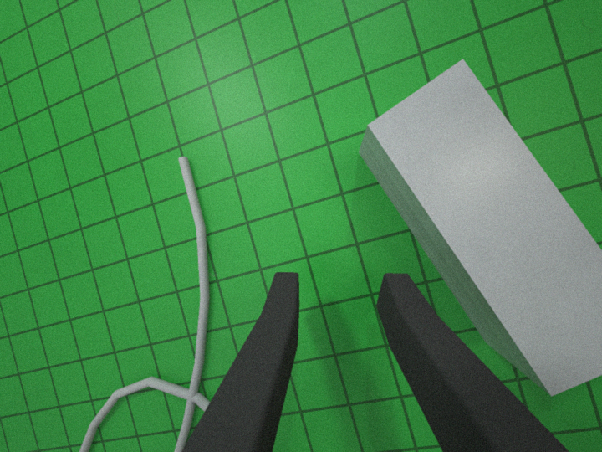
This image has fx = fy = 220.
1. the depth at the point at (218,249)? Tell me briefly.
Around 0.111 metres.
2. What depth does the camera see the block at (493,228) at? Answer in a sentence.
I'd estimate 0.066 metres.
3. Is the point at (159,23) farther from the camera than the point at (1,334), or is it the other way around? Tell me briefly.
Looks like the point at (1,334).
4. Between the point at (415,144) and the point at (97,13), what's closest to the camera? Answer in a sentence.
That would be the point at (415,144).
5. I want to know how far the point at (13,84) is from the camera. Answer in a sentence.
The point at (13,84) sits about 0.128 metres away.
6. I need to know: is the point at (33,201) over 0.3 metres from the camera?
nope
7. Using depth, how far is the point at (33,201) from the block at (493,228)? Tell me briefly.
Around 0.223 metres, point to point.
8. Give an estimate of the distance between the point at (218,249) and the point at (1,334). Tell me briefly.
Just about 0.154 metres.
